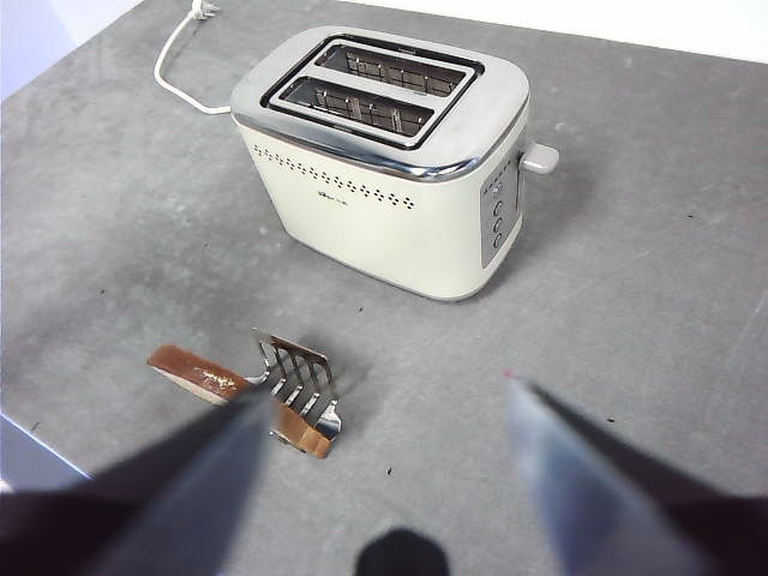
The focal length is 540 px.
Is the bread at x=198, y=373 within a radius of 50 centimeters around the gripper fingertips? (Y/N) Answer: Y.
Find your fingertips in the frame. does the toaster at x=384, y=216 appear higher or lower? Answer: Higher.
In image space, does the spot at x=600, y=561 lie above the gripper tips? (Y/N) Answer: N.
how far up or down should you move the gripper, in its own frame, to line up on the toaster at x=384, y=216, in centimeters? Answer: Down by 3.4 centimeters.
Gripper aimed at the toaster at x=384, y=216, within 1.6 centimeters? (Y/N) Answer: N.
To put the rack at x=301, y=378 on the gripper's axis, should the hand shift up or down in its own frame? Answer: Down.
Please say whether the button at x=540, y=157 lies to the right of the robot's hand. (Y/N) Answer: Y.
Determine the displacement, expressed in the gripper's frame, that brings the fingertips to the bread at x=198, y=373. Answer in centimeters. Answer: Left by 13.1 centimeters / down by 11.4 centimeters / forward by 21.2 centimeters.
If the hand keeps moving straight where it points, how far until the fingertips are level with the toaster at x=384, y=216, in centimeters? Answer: 32.6 centimeters.
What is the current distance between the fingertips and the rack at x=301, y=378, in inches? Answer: 14.8 inches.
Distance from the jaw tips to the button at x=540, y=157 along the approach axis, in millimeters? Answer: 340 millimeters.
